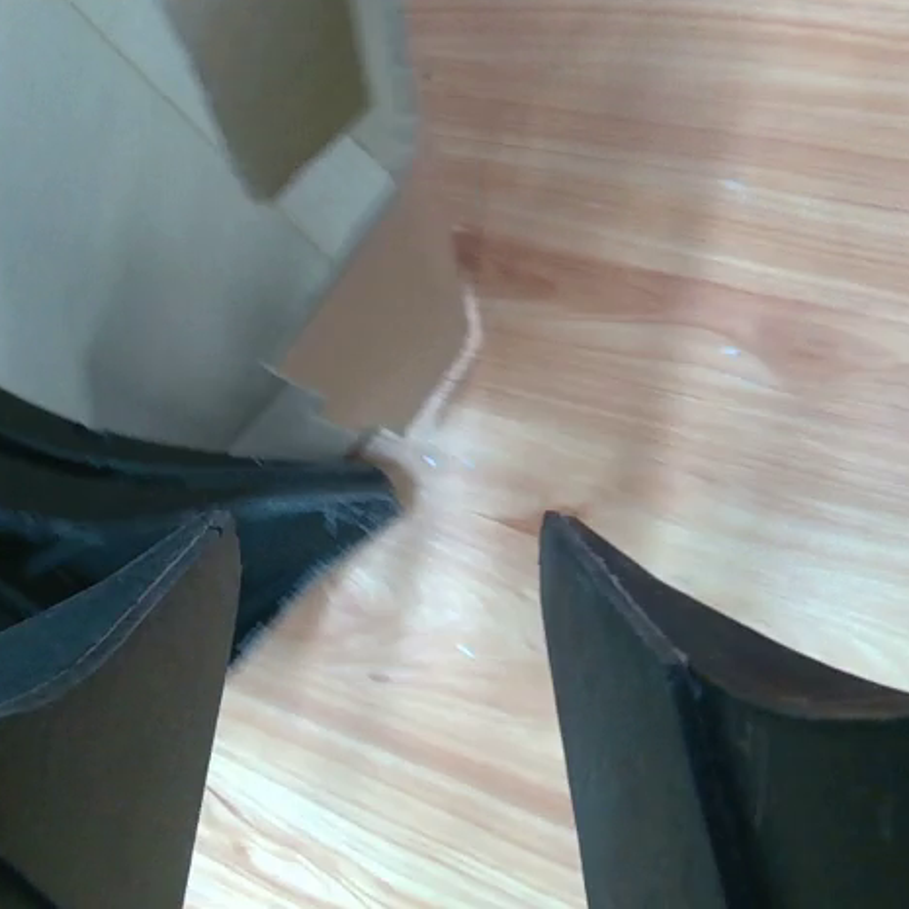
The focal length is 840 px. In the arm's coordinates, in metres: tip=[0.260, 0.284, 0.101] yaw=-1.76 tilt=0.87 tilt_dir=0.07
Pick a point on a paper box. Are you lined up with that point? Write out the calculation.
Paper box: pixel (71, 165)
Spot straight below the gripper: (462, 485)
Gap right in the picture ≈ -0.121 m
Gap up in the picture ≈ 0.096 m
Picture right, in the arm's axes = (cos(yaw), sin(yaw)) = (cos(-1.76), sin(-1.76)) = (-0.188, -0.982)
Picture up, in the arm's axes = (-sin(yaw), cos(yaw)) = (0.982, -0.188)
Move = gap right × picture right + gap up × picture up = -0.121 × (-0.188, -0.982) + 0.096 × (0.982, -0.188) = (0.117, 0.101) m
Target = tip + move = (0.260, 0.284) + (0.117, 0.101) = (0.377, 0.385) m
Distance to move = √(0.117² + 0.101²) = 0.155 m
Lined up (within 0.02 m)? 0.155 ≥ 0.02, so no
